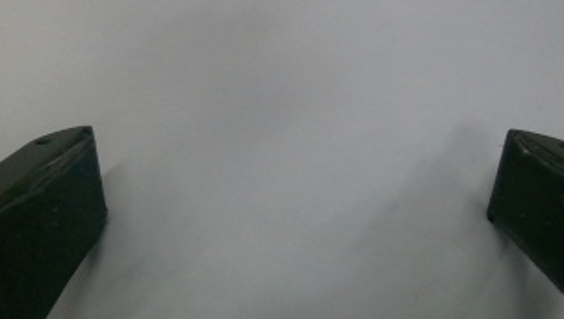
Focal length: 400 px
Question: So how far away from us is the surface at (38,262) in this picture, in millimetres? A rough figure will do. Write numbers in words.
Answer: sixty-four millimetres

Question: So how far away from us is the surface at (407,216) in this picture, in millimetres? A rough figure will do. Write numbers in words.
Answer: ninety-nine millimetres

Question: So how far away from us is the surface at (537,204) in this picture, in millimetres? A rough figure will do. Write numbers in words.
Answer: seventy-five millimetres

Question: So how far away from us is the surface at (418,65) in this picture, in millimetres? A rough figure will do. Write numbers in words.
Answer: one hundred seventeen millimetres

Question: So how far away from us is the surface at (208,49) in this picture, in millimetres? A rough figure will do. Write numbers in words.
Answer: one hundred fifteen millimetres

